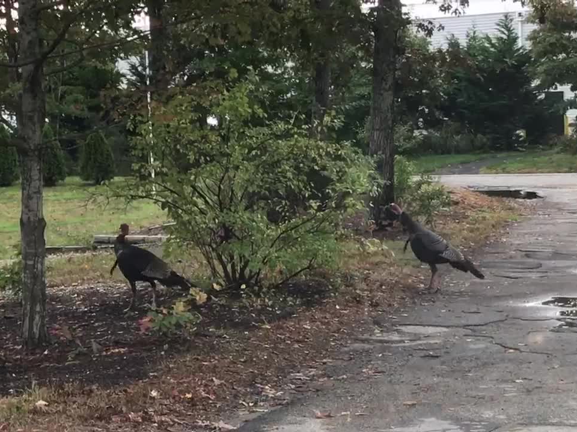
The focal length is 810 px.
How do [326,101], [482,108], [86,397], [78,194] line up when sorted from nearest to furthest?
1. [86,397]
2. [326,101]
3. [78,194]
4. [482,108]

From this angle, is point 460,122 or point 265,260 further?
point 460,122

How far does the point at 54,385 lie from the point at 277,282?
3.29m

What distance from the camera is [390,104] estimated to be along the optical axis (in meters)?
13.5

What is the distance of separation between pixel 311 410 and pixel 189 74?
5.19m

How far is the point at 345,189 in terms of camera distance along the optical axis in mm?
7466

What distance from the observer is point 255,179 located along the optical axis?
753cm

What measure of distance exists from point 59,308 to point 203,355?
7.48ft

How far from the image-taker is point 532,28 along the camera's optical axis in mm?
46292

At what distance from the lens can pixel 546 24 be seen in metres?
34.8

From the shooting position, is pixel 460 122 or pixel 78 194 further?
pixel 460 122

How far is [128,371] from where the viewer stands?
5.62 m

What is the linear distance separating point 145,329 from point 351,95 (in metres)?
28.8

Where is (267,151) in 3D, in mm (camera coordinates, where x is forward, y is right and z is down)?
(7482, -197, -596)

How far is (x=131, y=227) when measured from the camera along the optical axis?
15058mm

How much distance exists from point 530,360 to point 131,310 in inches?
139

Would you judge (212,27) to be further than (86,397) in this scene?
Yes

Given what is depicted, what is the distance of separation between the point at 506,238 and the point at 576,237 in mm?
1098

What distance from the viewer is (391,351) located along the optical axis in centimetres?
657

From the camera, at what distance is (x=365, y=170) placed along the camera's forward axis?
7.79 m

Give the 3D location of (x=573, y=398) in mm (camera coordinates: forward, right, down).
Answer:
(5251, 1819, 1164)

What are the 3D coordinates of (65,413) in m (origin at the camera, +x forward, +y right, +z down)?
(4.79, -1.33, 1.18)

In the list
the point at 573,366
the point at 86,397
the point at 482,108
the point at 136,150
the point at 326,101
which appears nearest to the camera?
the point at 86,397
